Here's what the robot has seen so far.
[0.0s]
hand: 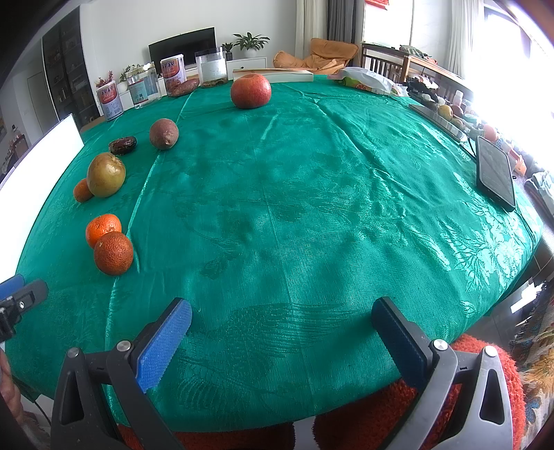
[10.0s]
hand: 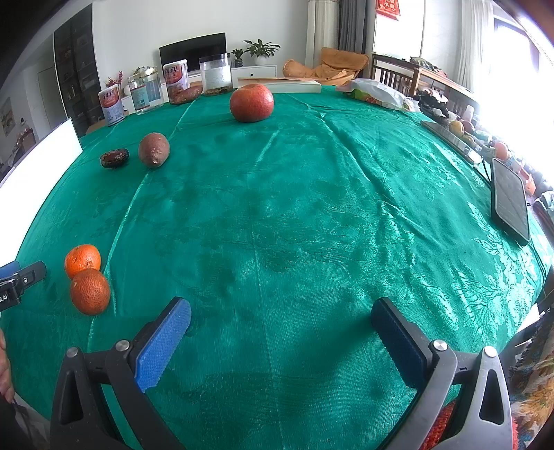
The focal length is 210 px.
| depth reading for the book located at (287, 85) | 41.9 cm |
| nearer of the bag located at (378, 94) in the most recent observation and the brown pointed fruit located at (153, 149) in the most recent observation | the brown pointed fruit |
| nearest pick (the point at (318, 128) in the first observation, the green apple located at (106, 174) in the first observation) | the green apple located at (106, 174) in the first observation |
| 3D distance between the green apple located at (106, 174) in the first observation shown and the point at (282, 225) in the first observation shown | 19.0 cm |
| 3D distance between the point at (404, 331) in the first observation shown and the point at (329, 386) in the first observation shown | 4.7 cm |
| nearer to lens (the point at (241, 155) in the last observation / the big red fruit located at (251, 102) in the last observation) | the point at (241, 155) in the last observation |
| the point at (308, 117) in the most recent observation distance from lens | 30.2 cm |
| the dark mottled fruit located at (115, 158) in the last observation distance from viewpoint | 21.3 cm |
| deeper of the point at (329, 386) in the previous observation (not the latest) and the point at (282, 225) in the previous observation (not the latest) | the point at (282, 225) in the previous observation (not the latest) |
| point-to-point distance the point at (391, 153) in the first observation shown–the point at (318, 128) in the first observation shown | 9.9 cm |
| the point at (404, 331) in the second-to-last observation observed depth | 7.4 cm |
